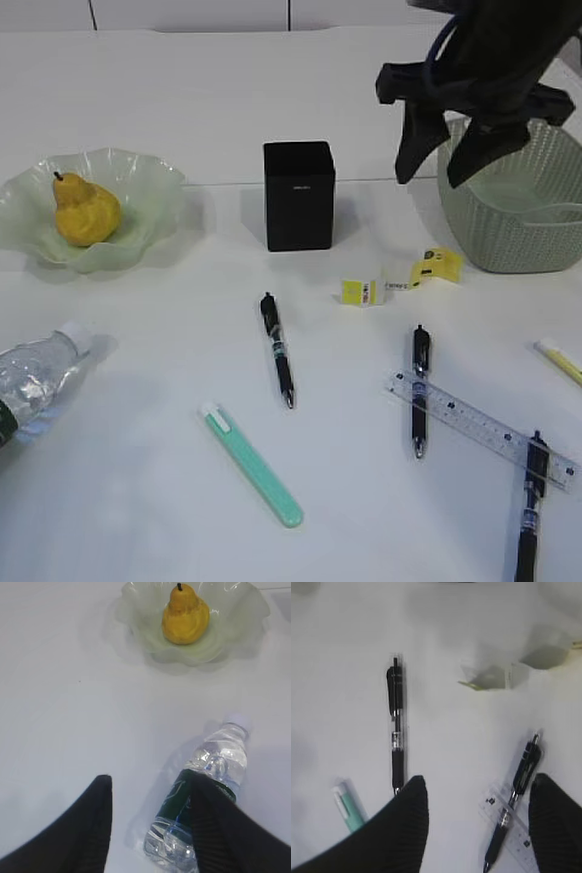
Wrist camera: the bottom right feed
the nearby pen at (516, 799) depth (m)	0.293
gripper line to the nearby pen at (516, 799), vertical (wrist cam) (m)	0.118 down
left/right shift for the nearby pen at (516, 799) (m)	0.041 to the right
